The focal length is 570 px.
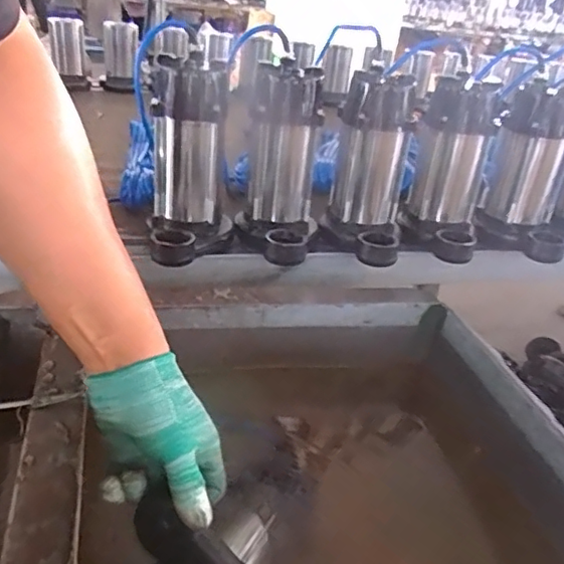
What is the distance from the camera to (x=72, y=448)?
44.2cm

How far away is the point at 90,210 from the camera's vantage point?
392mm

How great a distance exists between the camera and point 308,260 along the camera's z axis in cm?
81.1

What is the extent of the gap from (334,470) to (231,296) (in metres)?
0.240

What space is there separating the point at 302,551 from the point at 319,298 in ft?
0.967

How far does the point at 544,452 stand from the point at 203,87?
21.45 inches

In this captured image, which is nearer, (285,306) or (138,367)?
(138,367)

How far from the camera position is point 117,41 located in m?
1.550

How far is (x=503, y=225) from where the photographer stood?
0.892 m

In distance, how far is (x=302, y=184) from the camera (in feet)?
2.551

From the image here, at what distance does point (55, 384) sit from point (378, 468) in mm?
380

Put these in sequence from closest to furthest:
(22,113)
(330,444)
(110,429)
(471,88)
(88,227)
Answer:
(22,113) < (88,227) < (110,429) < (330,444) < (471,88)

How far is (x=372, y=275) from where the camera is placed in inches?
32.58

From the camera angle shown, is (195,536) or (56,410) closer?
(195,536)

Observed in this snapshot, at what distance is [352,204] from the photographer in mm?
823

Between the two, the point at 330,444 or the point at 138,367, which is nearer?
the point at 138,367

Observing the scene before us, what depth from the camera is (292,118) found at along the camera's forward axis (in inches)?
28.98

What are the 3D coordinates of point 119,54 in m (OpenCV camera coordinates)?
(-0.449, -0.625, 1.586)

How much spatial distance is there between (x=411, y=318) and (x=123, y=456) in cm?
42.9

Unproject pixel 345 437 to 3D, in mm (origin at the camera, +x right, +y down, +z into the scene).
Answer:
(78, 193, 695)

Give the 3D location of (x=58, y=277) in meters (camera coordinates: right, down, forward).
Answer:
(-0.154, -0.003, 0.391)

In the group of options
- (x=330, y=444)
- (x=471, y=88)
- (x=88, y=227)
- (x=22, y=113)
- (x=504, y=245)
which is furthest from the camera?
(x=504, y=245)

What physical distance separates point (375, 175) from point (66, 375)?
0.493m
